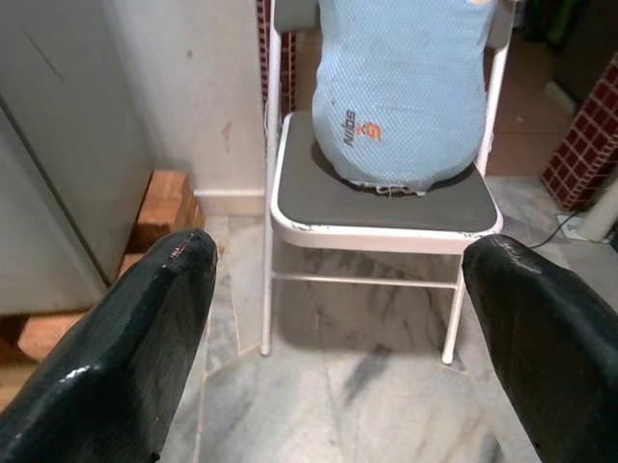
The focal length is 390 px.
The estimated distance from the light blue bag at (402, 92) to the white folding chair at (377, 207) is 19.0 cm.
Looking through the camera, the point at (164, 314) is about 6.7 cm away.
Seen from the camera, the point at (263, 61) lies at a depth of 84.3 cm.
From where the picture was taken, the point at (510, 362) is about 8.2 cm away.
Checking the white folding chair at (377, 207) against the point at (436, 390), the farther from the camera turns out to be the point at (436, 390).
